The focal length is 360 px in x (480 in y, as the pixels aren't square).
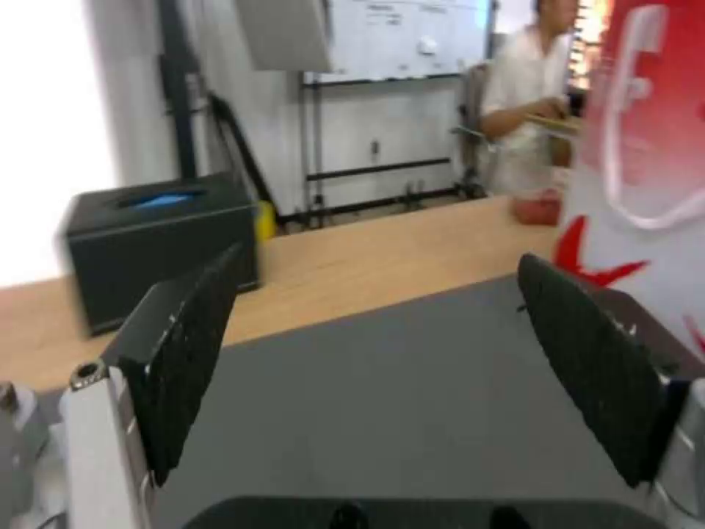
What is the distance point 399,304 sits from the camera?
426 millimetres

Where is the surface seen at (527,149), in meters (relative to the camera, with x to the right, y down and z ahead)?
(0.898, -0.448, 1.807)

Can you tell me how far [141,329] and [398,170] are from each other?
10.474 feet

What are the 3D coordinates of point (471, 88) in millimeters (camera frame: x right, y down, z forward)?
(673, -753, 1998)

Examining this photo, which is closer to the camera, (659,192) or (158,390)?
(158,390)

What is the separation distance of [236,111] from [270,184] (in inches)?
18.99

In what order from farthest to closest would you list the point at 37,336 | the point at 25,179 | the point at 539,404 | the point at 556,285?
the point at 25,179 → the point at 37,336 → the point at 539,404 → the point at 556,285

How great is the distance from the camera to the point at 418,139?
10.335 ft

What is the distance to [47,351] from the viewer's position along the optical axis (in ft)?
1.189

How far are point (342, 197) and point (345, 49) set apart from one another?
895 millimetres

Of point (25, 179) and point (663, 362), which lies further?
point (25, 179)

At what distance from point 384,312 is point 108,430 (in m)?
0.358

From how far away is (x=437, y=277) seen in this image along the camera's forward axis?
1.594 feet

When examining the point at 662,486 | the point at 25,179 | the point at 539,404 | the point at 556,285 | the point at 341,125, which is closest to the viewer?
the point at 662,486

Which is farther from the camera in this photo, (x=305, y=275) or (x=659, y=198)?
(x=305, y=275)

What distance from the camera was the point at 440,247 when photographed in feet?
1.825

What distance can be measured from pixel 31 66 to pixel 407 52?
8.517ft

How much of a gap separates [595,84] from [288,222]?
2672 mm

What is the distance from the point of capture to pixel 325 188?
291.6cm

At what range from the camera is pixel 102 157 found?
46.5 cm

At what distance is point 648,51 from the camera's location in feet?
1.017

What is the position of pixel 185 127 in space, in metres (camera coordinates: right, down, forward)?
(-0.284, -0.178, 0.604)

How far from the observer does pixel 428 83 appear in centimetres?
300.7
